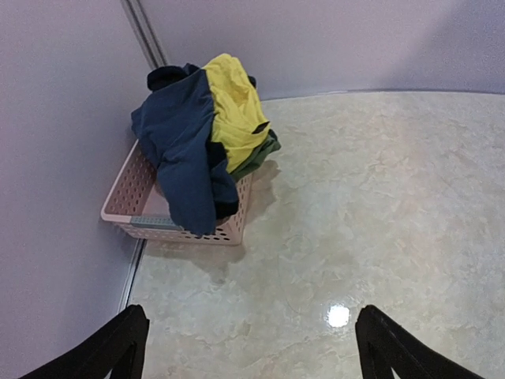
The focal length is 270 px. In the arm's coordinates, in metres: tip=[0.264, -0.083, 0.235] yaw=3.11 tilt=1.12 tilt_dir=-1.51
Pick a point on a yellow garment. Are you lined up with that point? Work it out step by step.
Yellow garment: at (229, 82)
Spot straight below the gripper: (288, 353)
Error right in the picture ≈ -0.059 m
Error up in the picture ≈ 0.373 m
Picture right, in the arm's axes = (cos(yaw), sin(yaw)) = (cos(3.11), sin(3.11)) = (-1.000, 0.032)
Picture up, in the arm's axes = (-sin(yaw), cos(yaw)) = (-0.032, -1.000)
Move = error right × picture right + error up × picture up = -0.059 × (-1.000, 0.032) + 0.373 × (-0.032, -1.000) = (0.047, -0.375) m
Goal = tip + move = (0.264, -0.083) + (0.047, -0.375) = (0.311, -0.458) m
Distance to move = √(0.047² + (-0.375)²) = 0.378 m
Lined up (within 0.02 m)? 0.378 ≥ 0.02, so no
